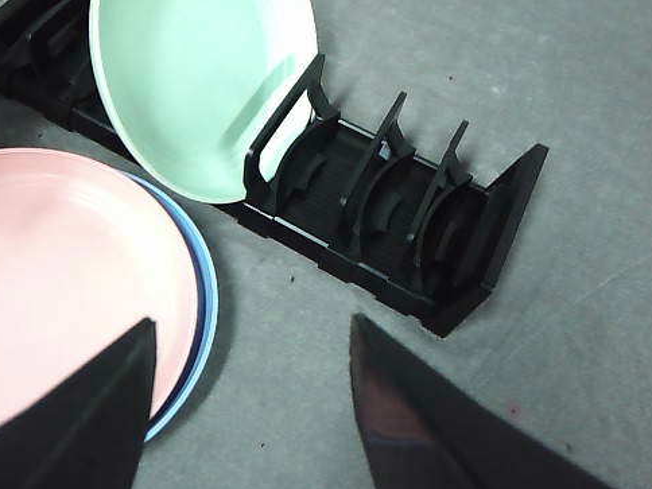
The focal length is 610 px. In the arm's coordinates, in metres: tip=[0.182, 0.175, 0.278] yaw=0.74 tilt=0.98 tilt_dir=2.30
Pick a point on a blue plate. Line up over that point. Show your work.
Blue plate: at (201, 314)
Spot straight below the gripper: below the image
Error right in the image ~ -0.027 m
Error up in the image ~ 0.107 m
Image right, in the arm's axes = (cos(yaw), sin(yaw)) = (cos(0.74), sin(0.74)) = (0.738, 0.674)
Image up, in the arm's axes = (-sin(yaw), cos(yaw)) = (-0.674, 0.738)
Move = error right * image right + error up * image up = -0.027 * (0.738, 0.674) + 0.107 * (-0.674, 0.738) = (-0.092, 0.061) m
Goal = tip + move = (0.182, 0.175) + (-0.092, 0.061) = (0.090, 0.236) m
Distance to move = sqrt((-0.092)**2 + 0.061**2) = 0.110 m
Lined up before moving (within 0.02 m)? 0.110 >= 0.02, so no
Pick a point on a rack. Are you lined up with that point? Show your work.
Rack: at (391, 220)
Spot straight below the gripper: below the image
Error right in the image ~ 0.103 m
Error up in the image ~ 0.186 m
Image right, in the arm's axes = (cos(yaw), sin(yaw)) = (cos(0.74), sin(0.74)) = (0.738, 0.674)
Image up, in the arm's axes = (-sin(yaw), cos(yaw)) = (-0.674, 0.738)
Move = error right * image right + error up * image up = 0.103 * (0.738, 0.674) + 0.186 * (-0.674, 0.738) = (-0.049, 0.207) m
Goal = tip + move = (0.182, 0.175) + (-0.049, 0.207) = (0.133, 0.382) m
Distance to move = sqrt((-0.049)**2 + 0.207**2) = 0.213 m
Lined up (within 0.02 m)? 0.213 >= 0.02, so no
